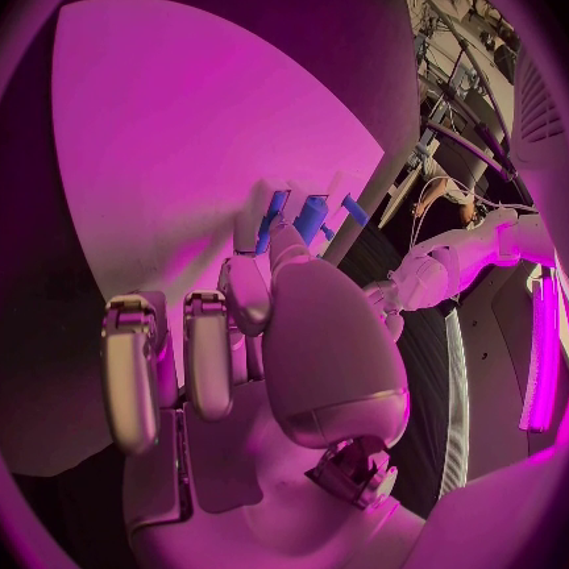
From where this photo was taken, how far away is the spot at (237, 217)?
approximately 12.0 centimetres
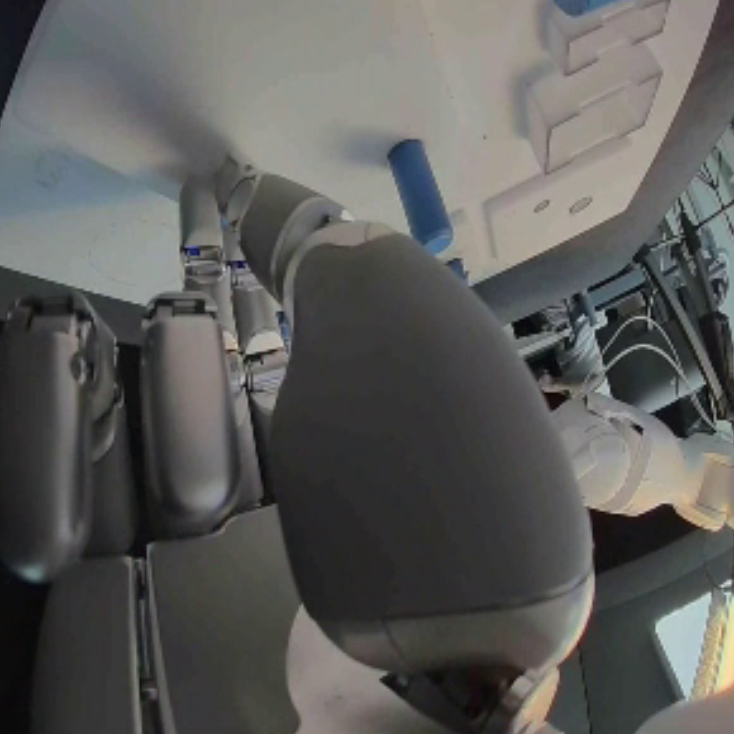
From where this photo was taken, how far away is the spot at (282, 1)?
approximately 7.3 centimetres
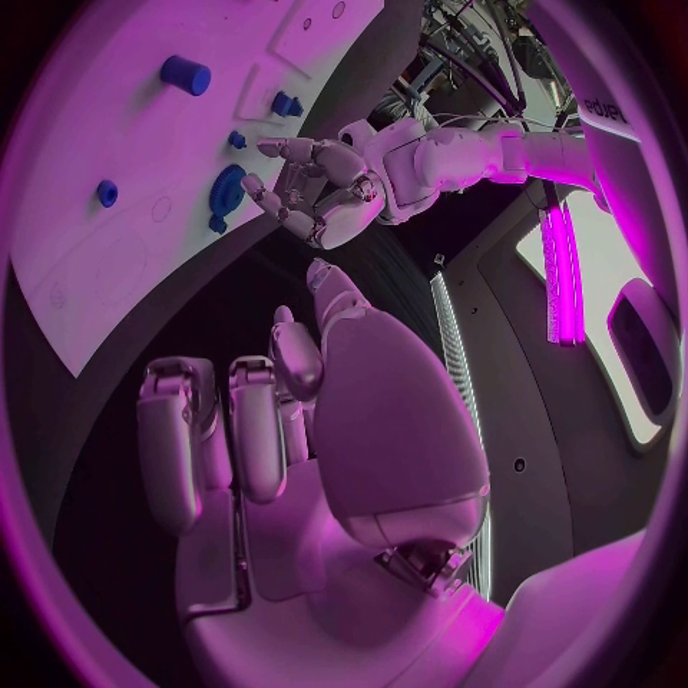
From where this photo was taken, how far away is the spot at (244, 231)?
approximately 35.3 centimetres
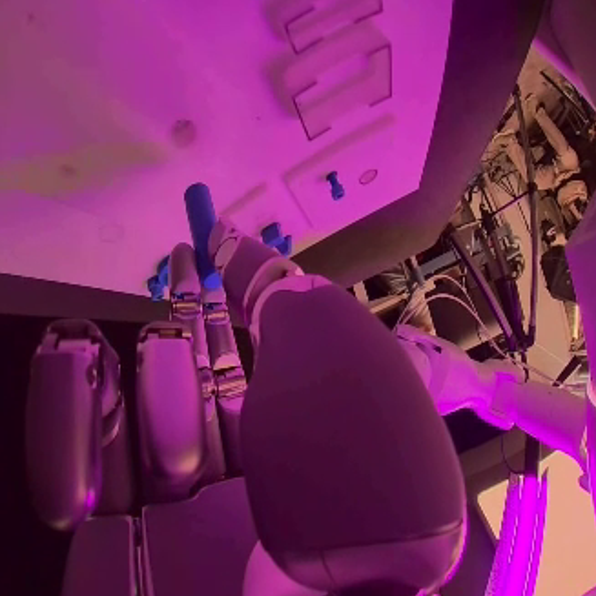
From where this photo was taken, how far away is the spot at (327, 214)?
approximately 30.3 centimetres
